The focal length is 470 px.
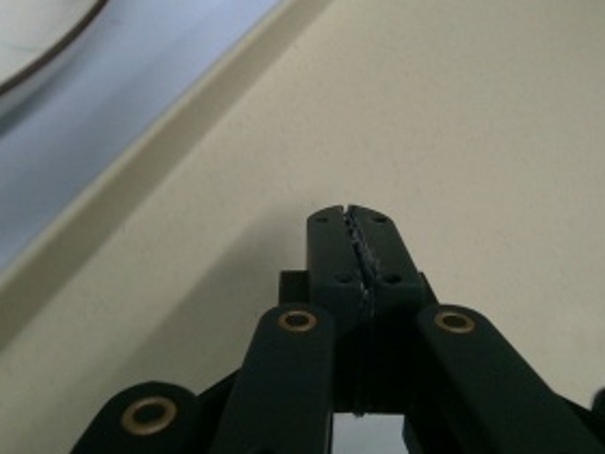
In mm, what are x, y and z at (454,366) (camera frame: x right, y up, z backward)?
(20, -18, -60)

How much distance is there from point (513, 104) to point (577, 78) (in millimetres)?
38

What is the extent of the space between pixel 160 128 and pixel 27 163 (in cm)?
3.7

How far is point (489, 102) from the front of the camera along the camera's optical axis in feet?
0.533

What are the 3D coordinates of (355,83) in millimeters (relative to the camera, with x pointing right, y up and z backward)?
(17, 47, -151)

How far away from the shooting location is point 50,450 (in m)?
0.095

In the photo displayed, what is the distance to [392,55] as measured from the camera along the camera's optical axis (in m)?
0.159

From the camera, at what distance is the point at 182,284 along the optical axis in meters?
0.114

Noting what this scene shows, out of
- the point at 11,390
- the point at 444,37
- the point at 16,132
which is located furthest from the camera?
the point at 444,37

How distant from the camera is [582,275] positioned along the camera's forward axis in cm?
14.4

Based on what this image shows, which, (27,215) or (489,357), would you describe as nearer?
(489,357)

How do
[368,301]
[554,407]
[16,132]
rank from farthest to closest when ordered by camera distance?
[16,132] > [368,301] > [554,407]

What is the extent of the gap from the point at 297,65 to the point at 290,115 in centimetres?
1.9

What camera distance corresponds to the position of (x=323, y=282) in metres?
0.077

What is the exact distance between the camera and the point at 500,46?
175mm

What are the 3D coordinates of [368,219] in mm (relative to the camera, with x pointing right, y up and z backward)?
(13, 2, -95)

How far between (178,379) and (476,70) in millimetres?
142

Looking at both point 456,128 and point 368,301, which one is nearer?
point 368,301

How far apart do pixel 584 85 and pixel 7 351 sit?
0.206 m

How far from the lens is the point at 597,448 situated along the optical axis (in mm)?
47

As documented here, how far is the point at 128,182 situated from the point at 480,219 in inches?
3.98

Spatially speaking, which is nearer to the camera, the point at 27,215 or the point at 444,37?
the point at 27,215

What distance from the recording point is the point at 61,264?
4.09 inches
